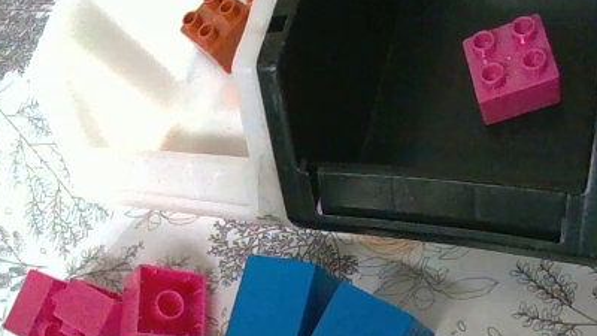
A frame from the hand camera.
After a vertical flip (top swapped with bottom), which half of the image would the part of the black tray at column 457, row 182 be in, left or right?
right
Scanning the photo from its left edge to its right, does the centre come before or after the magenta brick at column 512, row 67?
before
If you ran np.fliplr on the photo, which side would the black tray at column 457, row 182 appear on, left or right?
left
